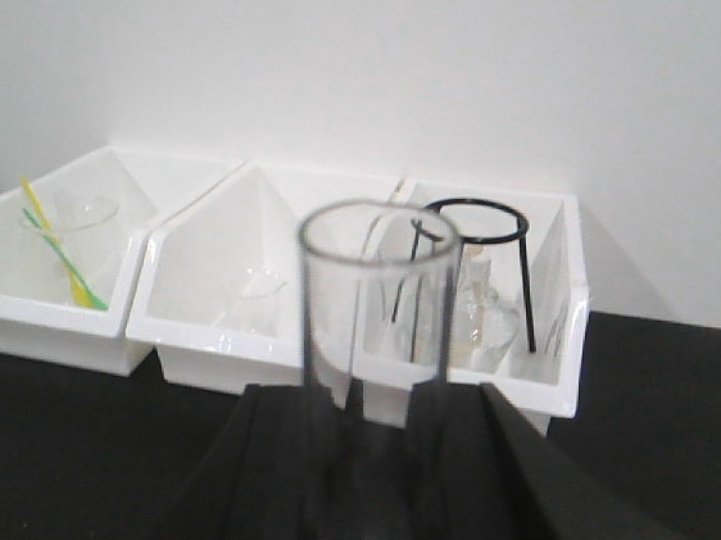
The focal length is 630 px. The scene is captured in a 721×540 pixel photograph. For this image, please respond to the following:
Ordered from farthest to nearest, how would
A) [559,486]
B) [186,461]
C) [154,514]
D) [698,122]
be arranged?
[698,122], [186,461], [154,514], [559,486]

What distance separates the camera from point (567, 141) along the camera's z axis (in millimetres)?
550

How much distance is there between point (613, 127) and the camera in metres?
0.536

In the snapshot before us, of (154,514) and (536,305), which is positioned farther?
(536,305)

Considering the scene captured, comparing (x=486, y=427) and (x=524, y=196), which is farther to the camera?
(x=524, y=196)

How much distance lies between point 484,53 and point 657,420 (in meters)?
0.321

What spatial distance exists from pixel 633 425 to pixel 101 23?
1.900 feet

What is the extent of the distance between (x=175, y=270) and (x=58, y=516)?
183 millimetres

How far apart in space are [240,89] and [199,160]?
0.282ft

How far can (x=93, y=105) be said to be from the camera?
64.7cm

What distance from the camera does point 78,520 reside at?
382 mm

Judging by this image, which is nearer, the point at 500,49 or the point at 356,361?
the point at 356,361

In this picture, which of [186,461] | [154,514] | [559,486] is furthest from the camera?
[186,461]

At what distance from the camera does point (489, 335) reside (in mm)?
497

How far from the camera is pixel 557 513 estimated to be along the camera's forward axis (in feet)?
0.241

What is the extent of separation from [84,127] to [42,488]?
393 mm

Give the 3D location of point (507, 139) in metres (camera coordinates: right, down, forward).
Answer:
(0.130, -0.116, 0.561)

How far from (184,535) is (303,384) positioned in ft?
0.122

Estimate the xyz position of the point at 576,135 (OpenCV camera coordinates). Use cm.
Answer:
(18.6, -11.6, 54.5)

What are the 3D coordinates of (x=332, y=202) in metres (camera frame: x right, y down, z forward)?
(-0.027, -0.066, 0.617)

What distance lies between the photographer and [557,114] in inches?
21.33

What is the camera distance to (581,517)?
0.241ft

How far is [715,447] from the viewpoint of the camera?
0.448 metres
